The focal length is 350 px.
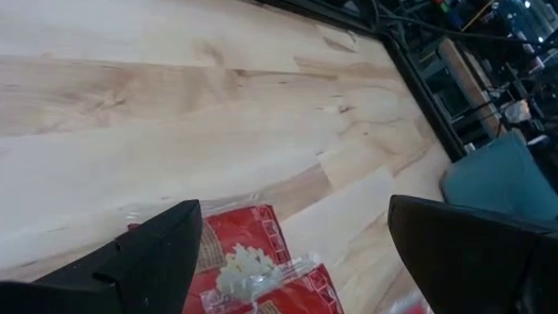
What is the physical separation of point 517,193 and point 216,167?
44.3 centimetres

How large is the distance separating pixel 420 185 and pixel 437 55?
4.848 ft

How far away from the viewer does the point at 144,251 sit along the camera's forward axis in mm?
73

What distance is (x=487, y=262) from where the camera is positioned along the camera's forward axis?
6.8cm

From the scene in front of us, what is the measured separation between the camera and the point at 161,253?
0.079 meters

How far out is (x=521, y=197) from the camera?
47.6 cm

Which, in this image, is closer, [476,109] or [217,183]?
[217,183]

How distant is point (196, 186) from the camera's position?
20.7 cm

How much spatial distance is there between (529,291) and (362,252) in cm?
26.1

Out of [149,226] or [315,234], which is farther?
[315,234]

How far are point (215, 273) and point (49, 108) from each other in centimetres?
11.6

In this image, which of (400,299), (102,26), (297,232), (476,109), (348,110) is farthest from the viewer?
(476,109)

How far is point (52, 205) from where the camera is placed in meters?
0.144

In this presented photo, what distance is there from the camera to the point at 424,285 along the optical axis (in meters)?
0.092

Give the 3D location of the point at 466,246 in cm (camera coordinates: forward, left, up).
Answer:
(7.4, -3.9, -1.9)

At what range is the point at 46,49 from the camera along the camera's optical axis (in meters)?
0.174

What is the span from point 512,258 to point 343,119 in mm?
352

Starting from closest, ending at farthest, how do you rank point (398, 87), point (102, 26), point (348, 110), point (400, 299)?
1. point (102, 26)
2. point (400, 299)
3. point (348, 110)
4. point (398, 87)

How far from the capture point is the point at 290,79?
0.359 m

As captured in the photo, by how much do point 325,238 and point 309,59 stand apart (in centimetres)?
22.7

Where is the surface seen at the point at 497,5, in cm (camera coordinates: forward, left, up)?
(309.0, -192.3, 133.1)

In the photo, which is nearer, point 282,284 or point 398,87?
point 282,284

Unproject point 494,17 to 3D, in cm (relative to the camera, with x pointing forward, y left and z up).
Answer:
(311.9, -191.1, 123.9)
